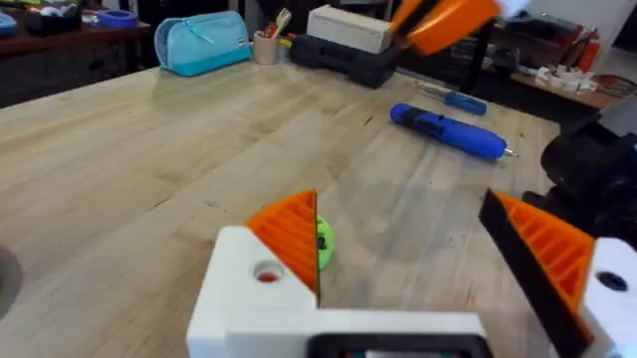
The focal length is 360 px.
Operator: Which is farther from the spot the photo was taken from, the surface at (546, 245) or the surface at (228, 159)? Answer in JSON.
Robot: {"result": "surface at (228, 159)"}
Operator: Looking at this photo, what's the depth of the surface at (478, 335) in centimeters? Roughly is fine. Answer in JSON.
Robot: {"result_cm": 8}
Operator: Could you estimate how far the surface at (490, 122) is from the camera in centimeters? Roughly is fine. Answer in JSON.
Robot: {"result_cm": 77}
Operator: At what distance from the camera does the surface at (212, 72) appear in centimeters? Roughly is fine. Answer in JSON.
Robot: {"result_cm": 76}
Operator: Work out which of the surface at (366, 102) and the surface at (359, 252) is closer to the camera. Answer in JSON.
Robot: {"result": "surface at (359, 252)"}
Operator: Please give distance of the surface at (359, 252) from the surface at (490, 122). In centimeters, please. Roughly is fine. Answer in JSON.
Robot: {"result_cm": 53}
